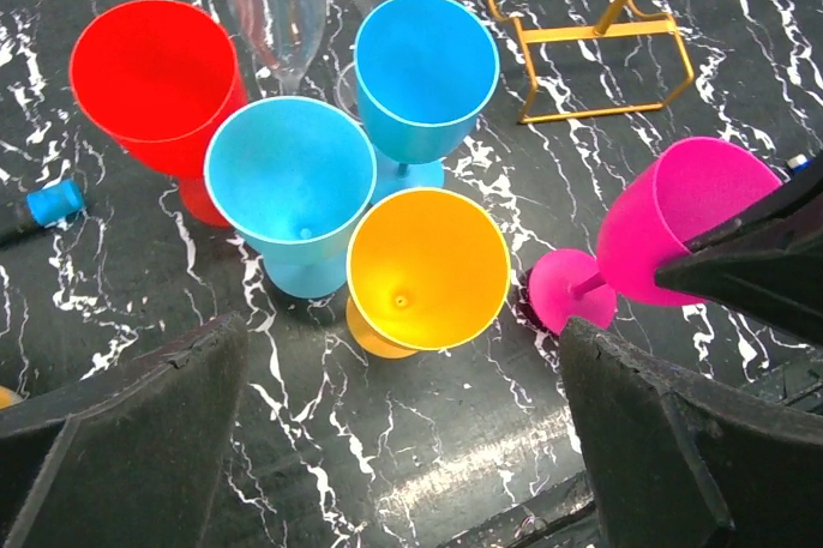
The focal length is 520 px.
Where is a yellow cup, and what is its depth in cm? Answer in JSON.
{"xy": [428, 271], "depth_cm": 34.2}
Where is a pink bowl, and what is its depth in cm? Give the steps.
Pixel: (707, 179)
Endpoints: (628, 297), (730, 144)
Span in pixels = sqrt((730 - 628)**2 + (297 - 144)**2) = 184 px
Real span ~ 9.9 cm
Depth = focal length * real span / span in pixels = 520 * 9.9 / 184 = 28.0 cm
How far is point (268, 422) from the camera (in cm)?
38.7
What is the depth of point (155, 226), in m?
0.411
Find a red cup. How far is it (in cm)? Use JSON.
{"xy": [156, 83], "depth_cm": 31.3}
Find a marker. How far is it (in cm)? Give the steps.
Pixel: (14, 218)
Endpoints: (0, 205), (13, 241)
Span in pixels = sqrt((13 - 0)**2 + (241 - 205)**2) = 38 px
Real span ~ 2.8 cm
Depth = focal length * real span / span in pixels = 520 * 2.8 / 38 = 38.3 cm
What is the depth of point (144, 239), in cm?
40.8
